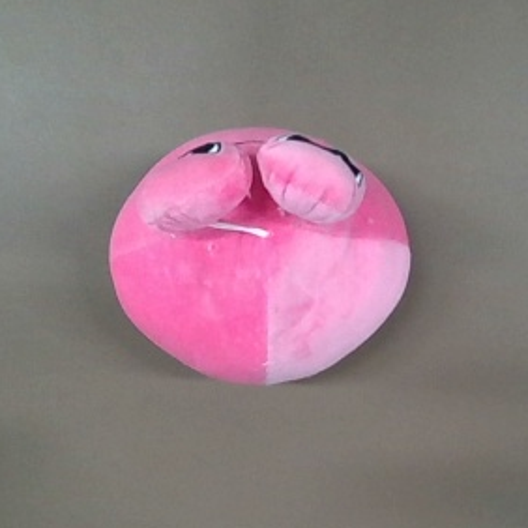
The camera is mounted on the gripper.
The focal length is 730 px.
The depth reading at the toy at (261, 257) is 38.9 cm.
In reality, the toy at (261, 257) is 16.1 cm wide.
